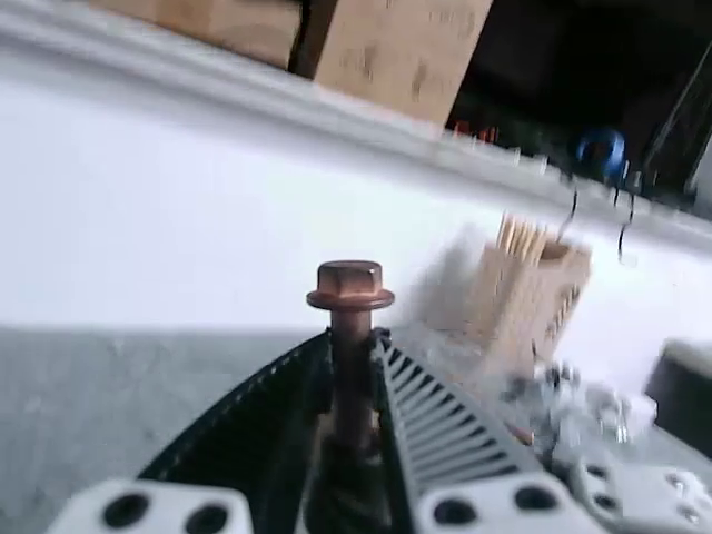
(1) what is distance between the surface at 512,179 and the surface at 500,468
Solution: 622 millimeters
(2) Work out how far the upright copper bolt at 350,287 is from the camera's viewpoint.
Solution: 126 millimeters
(3) Tell me the distance between the camera and the surface at 512,179.
Solution: 657 millimeters
(4) Is the surface at 57,85 further back in the scene than the surface at 500,468?
Solution: yes
